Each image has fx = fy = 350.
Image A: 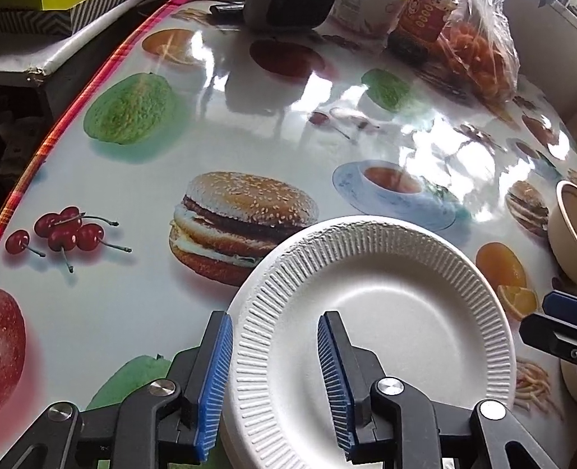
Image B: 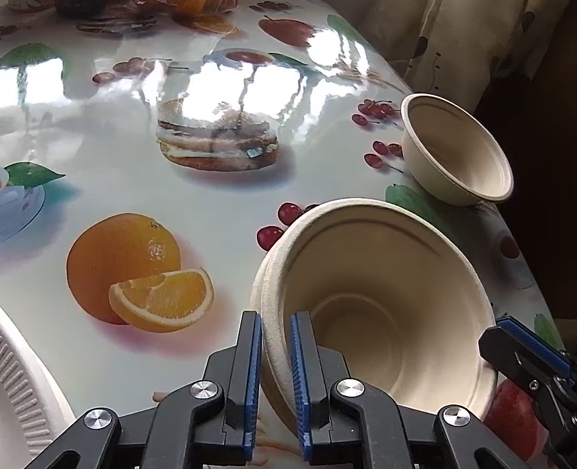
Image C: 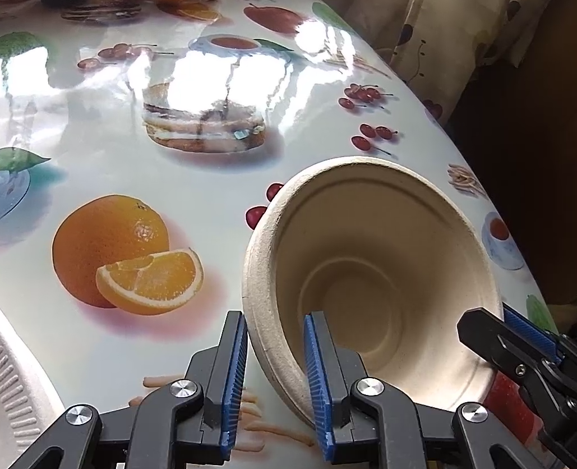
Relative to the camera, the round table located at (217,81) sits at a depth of 270 mm.
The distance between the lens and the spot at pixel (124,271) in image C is 161 mm.
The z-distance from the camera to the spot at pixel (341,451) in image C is 67 mm.
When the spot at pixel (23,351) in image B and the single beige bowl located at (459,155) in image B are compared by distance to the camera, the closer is the spot at pixel (23,351) in image B.
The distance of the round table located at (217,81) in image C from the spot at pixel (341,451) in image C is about 281 mm.
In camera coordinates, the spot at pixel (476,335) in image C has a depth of 139 mm.
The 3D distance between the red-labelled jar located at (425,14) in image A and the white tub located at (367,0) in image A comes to 83 mm.
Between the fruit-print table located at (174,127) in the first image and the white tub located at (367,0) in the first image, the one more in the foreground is the fruit-print table.
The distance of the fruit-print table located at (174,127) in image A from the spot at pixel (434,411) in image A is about 246 mm.
